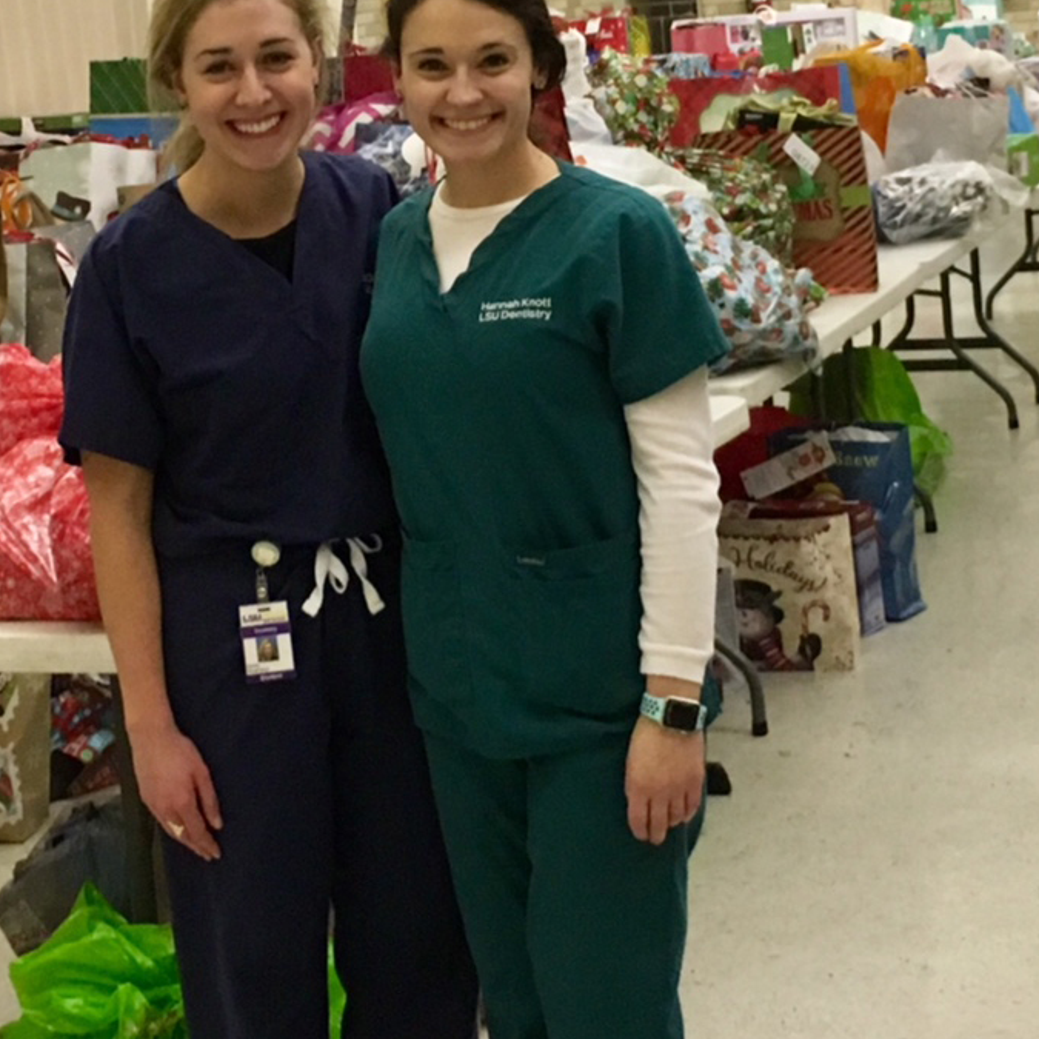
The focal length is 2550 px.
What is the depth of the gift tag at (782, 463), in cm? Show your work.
Edge pixels: (743, 489), (832, 445)
Real span ~ 20.4 cm
Span in pixels = sqrt((832 - 743)**2 + (489 - 445)**2) = 99 px
Distance from the camera = focal length * real span / span in pixels = 2550 * 20.4 / 99 = 525.5 cm
